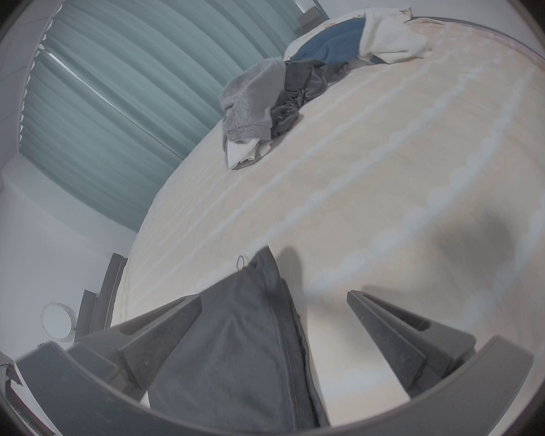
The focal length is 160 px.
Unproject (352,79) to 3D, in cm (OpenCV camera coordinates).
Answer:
(16.3, -27.9, 24.2)

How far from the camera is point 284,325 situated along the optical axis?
0.113m

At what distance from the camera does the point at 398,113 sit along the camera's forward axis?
0.466 ft

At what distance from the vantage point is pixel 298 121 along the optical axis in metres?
0.274

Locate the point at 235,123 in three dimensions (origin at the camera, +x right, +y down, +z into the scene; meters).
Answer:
(-0.063, -0.160, 0.246)

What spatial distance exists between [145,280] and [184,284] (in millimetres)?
317

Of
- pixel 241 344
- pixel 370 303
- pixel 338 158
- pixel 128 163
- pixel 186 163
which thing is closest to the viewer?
pixel 370 303

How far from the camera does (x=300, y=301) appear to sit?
0.408 feet

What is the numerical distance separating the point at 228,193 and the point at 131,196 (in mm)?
2181

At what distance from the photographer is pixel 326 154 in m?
0.187

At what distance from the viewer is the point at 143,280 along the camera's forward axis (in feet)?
1.404

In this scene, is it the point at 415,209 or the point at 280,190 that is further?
the point at 280,190

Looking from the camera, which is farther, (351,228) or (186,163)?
(186,163)

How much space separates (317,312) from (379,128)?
0.666ft

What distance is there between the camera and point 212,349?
0.135 m

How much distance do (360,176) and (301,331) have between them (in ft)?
0.485

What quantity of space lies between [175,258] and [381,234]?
376 millimetres

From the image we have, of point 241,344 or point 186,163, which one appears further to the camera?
point 186,163

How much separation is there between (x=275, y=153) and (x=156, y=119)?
62.64 inches

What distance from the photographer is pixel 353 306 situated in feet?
0.278

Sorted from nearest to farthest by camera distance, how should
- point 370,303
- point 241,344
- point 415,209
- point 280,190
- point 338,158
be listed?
point 370,303
point 415,209
point 241,344
point 338,158
point 280,190

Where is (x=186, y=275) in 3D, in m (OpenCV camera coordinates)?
(-0.153, 0.104, 0.257)

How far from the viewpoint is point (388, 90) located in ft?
0.551
